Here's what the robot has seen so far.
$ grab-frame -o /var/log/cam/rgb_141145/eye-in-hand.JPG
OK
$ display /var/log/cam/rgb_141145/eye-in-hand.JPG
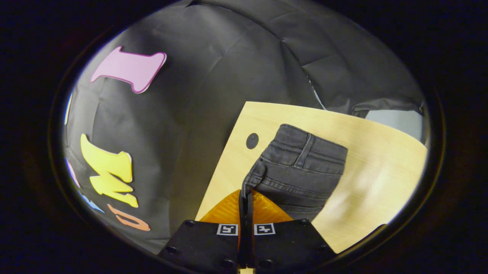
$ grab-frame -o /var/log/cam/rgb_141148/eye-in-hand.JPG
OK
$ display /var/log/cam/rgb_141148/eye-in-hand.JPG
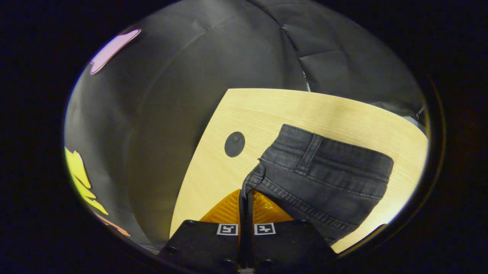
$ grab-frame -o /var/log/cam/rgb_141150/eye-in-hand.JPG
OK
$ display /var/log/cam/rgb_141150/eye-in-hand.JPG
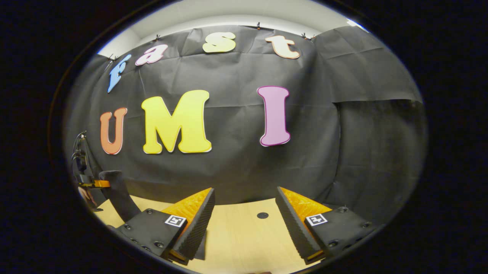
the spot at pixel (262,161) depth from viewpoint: 605 mm
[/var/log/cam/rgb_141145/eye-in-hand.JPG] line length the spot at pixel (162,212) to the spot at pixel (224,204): 611 mm
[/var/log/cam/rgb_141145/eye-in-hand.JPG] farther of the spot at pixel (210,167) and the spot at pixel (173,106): The spot at pixel (210,167)
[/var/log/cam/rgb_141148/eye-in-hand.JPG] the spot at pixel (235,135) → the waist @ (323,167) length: 186 mm
